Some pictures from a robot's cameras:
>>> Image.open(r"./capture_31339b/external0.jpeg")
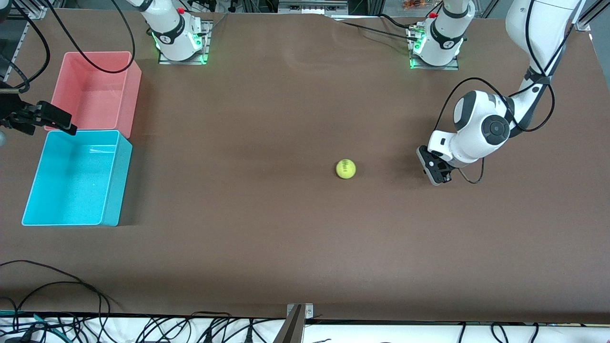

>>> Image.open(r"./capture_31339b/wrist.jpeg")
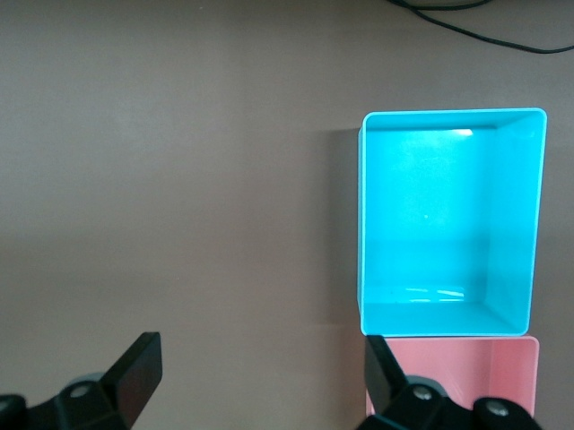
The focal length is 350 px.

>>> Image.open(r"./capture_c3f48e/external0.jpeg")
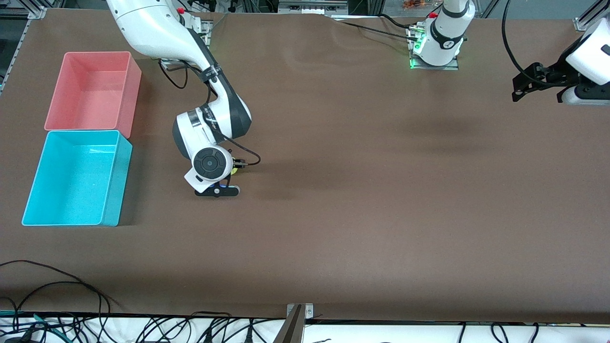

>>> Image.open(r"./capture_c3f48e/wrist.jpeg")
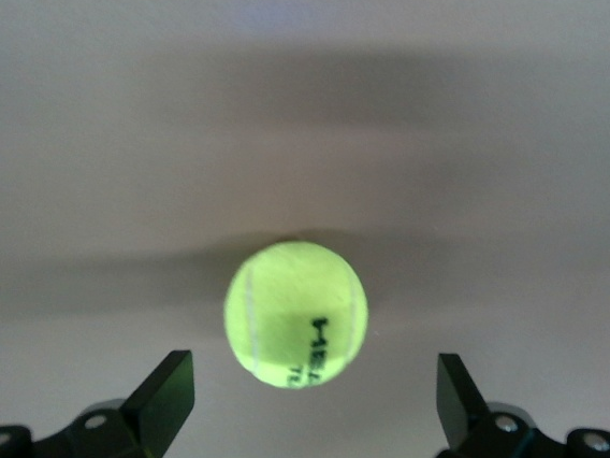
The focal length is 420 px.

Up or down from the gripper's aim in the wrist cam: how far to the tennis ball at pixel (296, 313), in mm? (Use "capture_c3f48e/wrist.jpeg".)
17 up

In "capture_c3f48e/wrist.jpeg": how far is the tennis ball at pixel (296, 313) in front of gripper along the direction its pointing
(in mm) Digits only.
8

